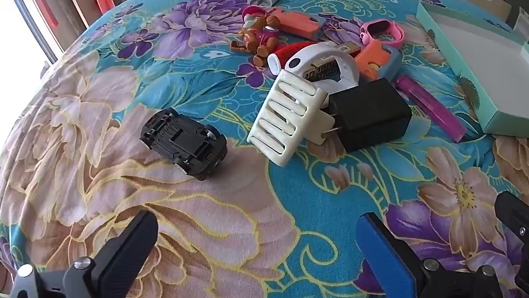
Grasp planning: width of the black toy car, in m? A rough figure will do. 0.03 metres
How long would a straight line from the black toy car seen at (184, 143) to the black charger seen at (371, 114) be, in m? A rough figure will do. 0.12 metres
